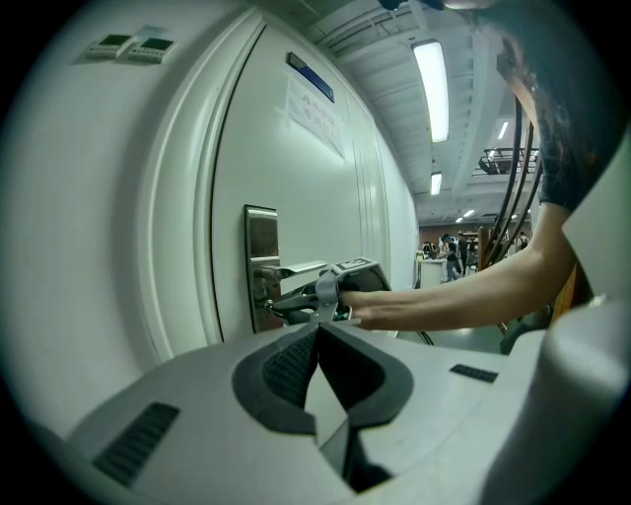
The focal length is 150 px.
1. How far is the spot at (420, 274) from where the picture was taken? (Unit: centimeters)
226.5
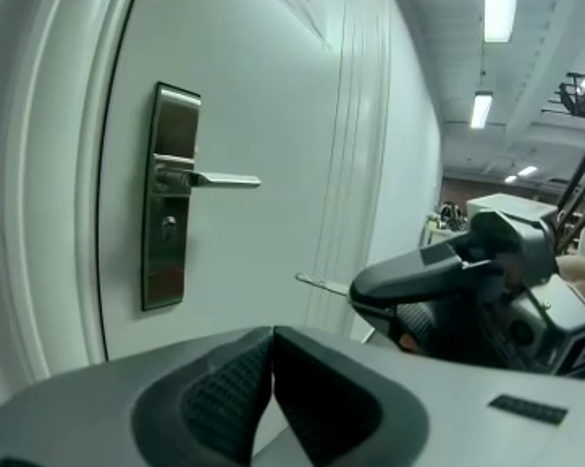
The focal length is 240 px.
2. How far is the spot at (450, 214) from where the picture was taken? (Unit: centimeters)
273.8
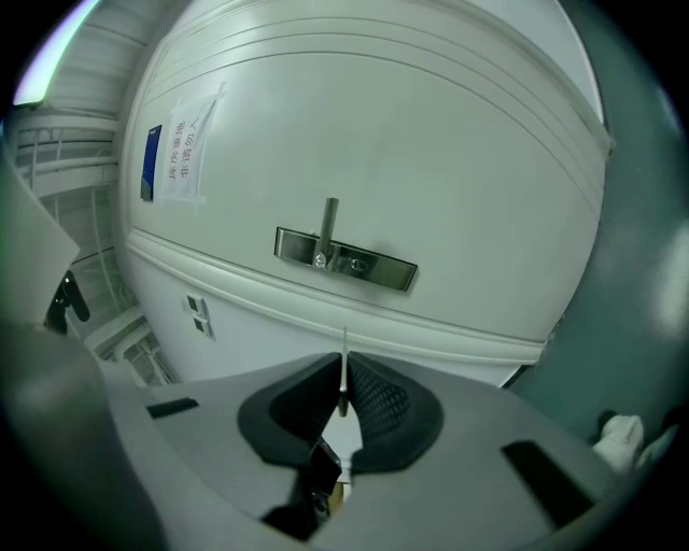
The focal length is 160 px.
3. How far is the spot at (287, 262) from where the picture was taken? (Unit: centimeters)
37.4
